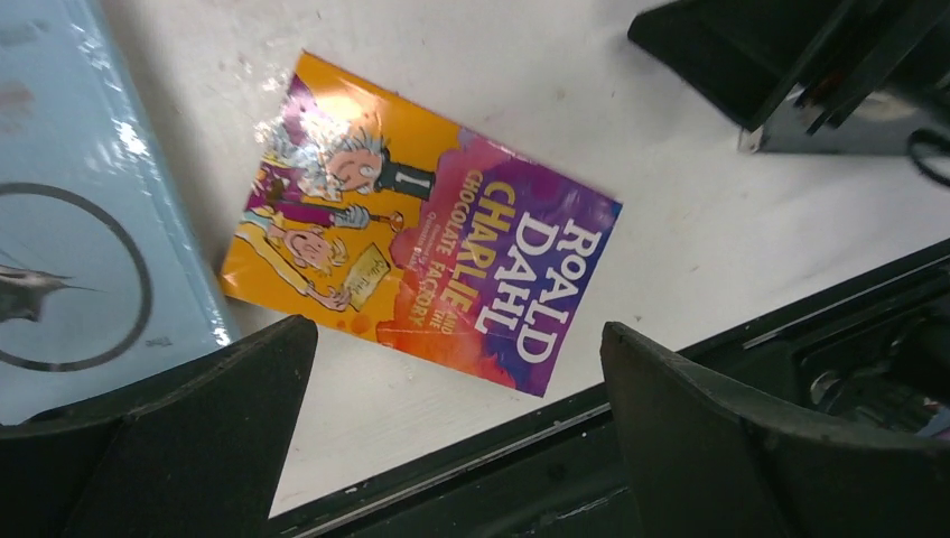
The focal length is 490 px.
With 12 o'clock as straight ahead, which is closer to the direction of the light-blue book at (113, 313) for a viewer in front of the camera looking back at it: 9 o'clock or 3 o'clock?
3 o'clock
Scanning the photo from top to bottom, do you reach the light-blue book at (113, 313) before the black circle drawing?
no
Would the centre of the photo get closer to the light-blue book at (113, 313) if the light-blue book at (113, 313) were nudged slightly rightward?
yes
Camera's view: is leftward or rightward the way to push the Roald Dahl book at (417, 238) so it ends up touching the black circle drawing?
leftward
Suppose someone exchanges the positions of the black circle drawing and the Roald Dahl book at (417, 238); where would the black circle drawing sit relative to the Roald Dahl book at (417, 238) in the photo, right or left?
right
